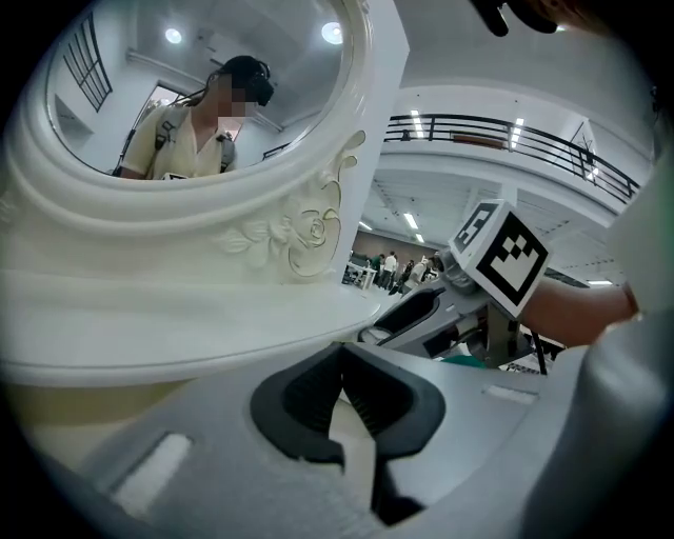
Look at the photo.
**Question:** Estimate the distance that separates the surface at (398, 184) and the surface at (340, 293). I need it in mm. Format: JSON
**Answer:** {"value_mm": 3357}

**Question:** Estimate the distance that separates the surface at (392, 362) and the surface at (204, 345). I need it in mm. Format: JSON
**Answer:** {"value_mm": 120}

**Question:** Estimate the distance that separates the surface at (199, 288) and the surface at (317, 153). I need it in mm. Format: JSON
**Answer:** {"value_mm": 236}

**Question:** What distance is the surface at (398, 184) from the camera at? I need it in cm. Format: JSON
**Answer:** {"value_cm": 293.6}

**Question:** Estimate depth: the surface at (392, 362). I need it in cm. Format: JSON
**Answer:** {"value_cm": 7.8}

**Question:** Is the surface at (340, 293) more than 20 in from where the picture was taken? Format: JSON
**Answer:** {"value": false}

